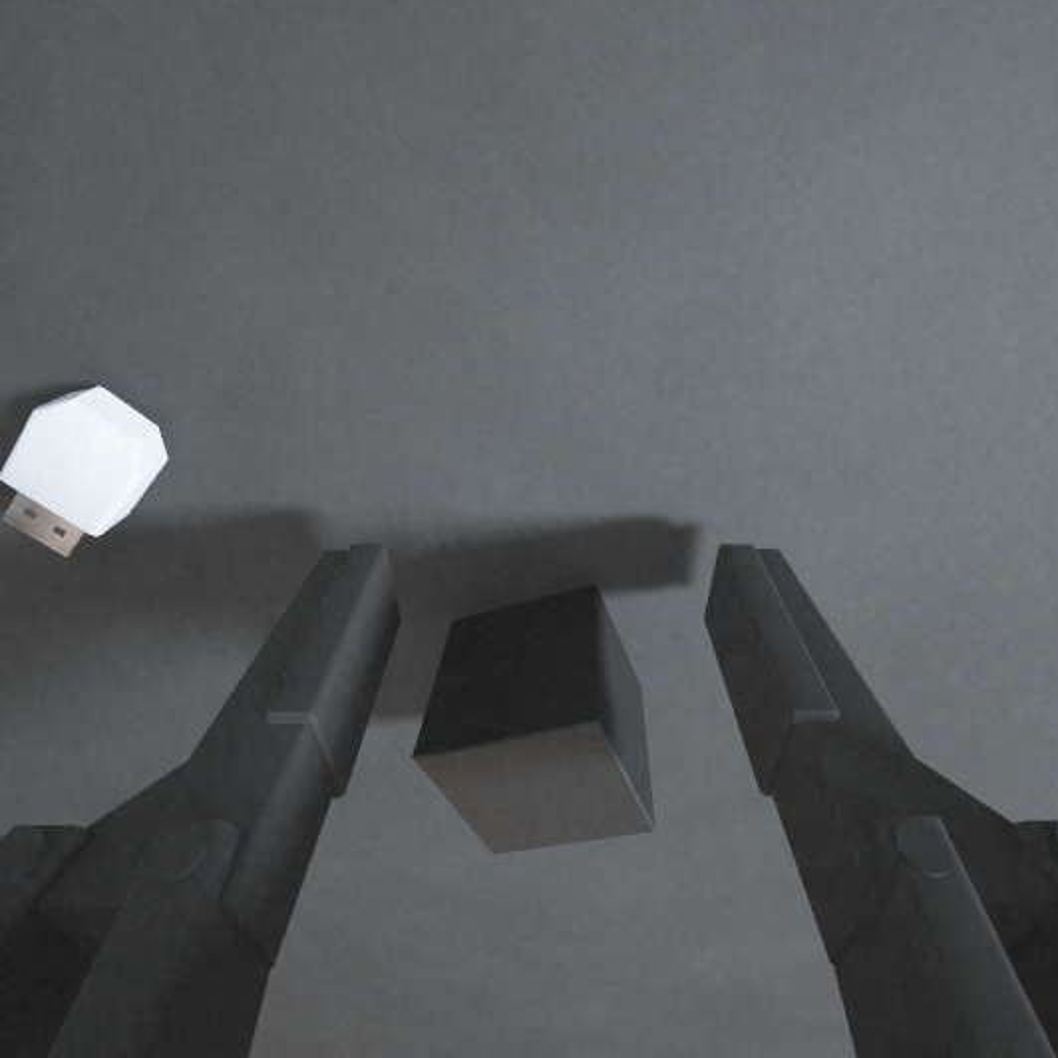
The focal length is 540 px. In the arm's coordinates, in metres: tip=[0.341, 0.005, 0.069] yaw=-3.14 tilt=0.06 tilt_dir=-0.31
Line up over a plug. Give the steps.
Plug: pixel (80, 468)
Where the gripper would land: (556, 545)
Gap right in the image ~ -0.079 m
Gap up in the image ~ 0.020 m
Image right, in the arm's axes = (cos(yaw), sin(yaw)) = (cos(-3.14), sin(-3.14)) = (-1.000, -0.002)
Image up, in the arm's axes = (-sin(yaw), cos(yaw)) = (0.002, -1.000)
Move = gap right * image right + gap up * image up = -0.079 * (-1.000, -0.002) + 0.020 * (0.002, -1.000) = (0.079, -0.020) m
Goal = tip + move = (0.341, 0.005) + (0.079, -0.020) = (0.420, -0.015) m
Distance to move = sqrt(0.079**2 + (-0.020)**2) = 0.081 m
Lined up before moving (within 0.02 m)? 0.081 >= 0.02, so no
